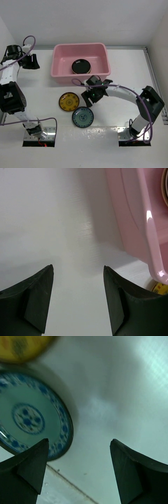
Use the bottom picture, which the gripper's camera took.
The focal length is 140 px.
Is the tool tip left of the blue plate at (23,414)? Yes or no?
no

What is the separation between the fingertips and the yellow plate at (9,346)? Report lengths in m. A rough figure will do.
0.14m

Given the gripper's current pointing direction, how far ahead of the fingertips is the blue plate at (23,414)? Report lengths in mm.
60mm

